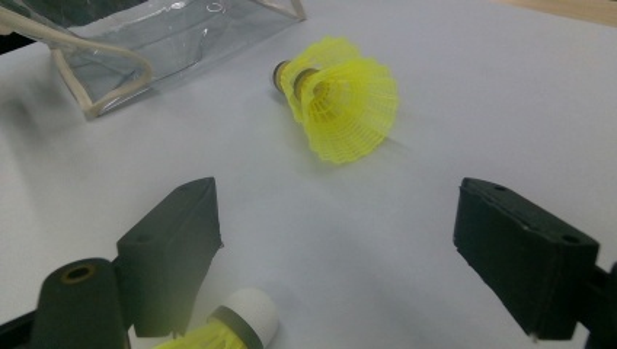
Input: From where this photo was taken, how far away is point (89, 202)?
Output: About 21.5 cm.
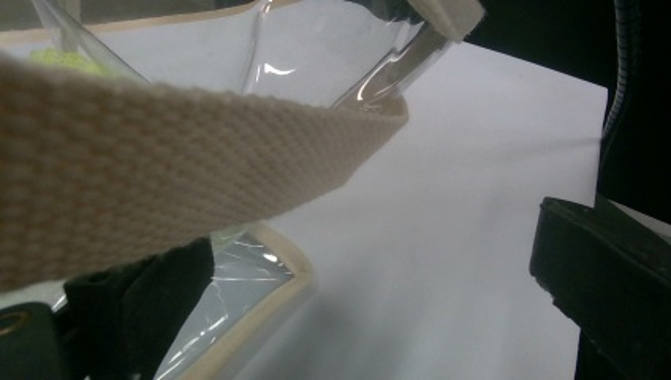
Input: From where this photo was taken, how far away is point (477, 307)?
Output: About 17.6 cm.
